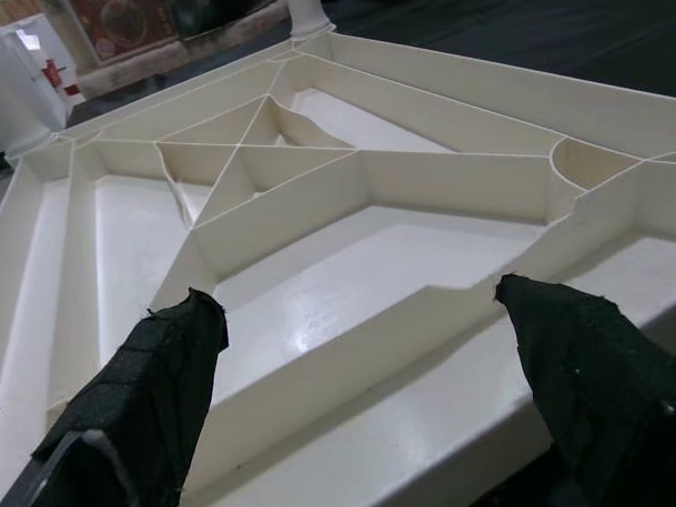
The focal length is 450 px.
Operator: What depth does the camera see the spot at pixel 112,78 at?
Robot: roughly 95.1 centimeters
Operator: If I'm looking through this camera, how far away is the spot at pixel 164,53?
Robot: roughly 96.8 centimeters
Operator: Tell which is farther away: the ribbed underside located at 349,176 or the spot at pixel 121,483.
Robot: the ribbed underside located at 349,176
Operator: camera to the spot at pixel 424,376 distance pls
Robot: roughly 15.6 centimeters
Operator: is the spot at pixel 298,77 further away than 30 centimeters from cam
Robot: yes
